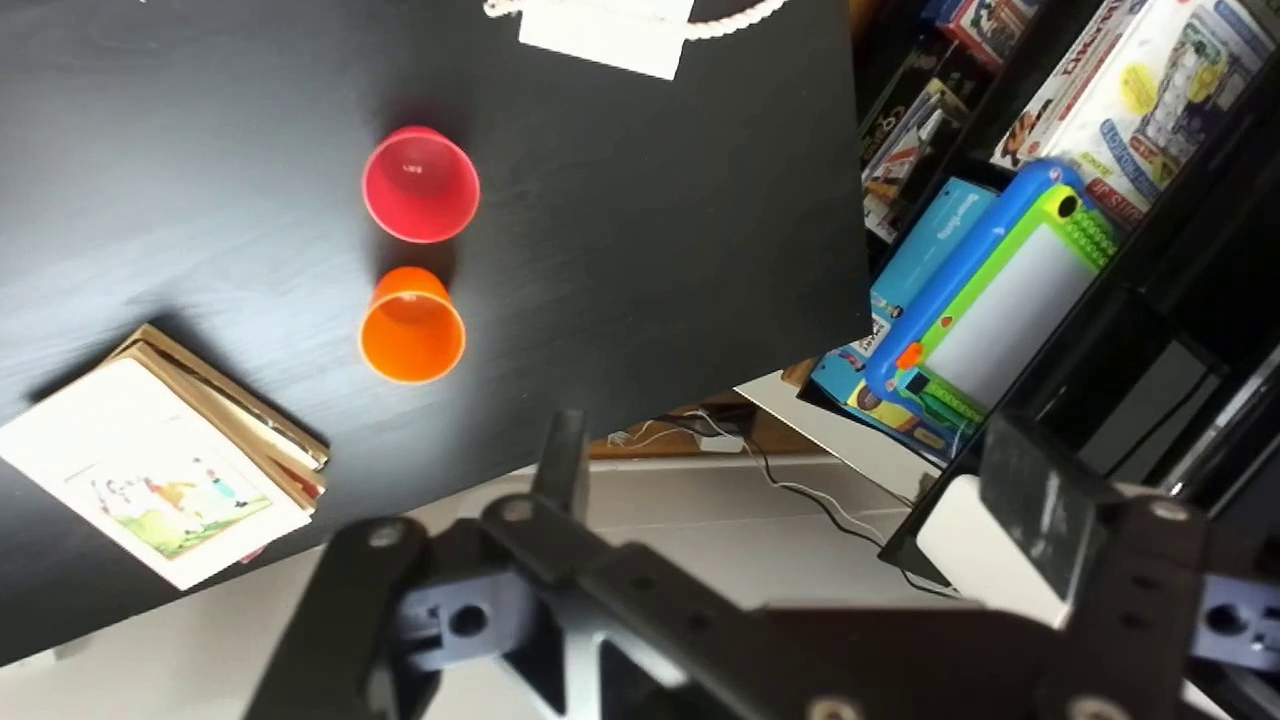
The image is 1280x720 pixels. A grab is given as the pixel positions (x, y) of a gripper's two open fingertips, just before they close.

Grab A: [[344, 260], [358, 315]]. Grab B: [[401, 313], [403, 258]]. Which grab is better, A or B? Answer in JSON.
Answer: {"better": "B", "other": "blocked"}

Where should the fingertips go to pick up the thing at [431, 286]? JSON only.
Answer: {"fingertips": [[398, 253], [415, 314]]}

